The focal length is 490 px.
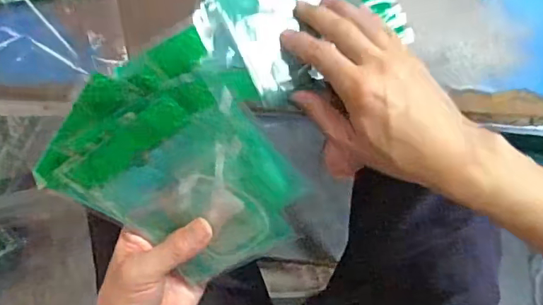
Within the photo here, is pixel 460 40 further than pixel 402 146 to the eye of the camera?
Yes

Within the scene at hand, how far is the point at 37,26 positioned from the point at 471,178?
336 millimetres

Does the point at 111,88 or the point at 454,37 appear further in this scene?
the point at 454,37

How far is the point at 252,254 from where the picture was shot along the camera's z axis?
0.355 metres

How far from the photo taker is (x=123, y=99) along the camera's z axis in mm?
303

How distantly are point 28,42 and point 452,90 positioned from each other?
1.094 ft

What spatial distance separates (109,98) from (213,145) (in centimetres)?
6.9

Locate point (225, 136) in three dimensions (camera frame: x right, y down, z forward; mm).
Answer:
(-30, -10, 316)

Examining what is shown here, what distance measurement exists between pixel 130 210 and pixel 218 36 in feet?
0.494

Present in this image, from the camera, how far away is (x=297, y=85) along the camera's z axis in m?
0.389

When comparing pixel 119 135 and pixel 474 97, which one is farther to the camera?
pixel 474 97

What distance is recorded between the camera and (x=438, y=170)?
33.5 centimetres

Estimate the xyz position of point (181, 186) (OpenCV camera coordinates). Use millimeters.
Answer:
(-62, 24, 340)

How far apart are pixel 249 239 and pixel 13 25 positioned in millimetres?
238

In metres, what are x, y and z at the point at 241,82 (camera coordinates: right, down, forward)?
(-0.023, -0.055, 0.387)

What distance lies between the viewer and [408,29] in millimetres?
404

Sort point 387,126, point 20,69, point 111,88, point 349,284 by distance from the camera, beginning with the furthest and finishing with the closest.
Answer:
point 349,284 > point 20,69 > point 387,126 > point 111,88

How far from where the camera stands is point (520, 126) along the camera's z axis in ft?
1.398

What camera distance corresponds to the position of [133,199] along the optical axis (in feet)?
1.149

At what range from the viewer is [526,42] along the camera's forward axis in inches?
16.40

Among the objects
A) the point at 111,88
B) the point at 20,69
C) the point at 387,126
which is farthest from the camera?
the point at 20,69

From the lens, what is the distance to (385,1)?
406mm

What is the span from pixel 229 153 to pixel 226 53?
10.5 cm
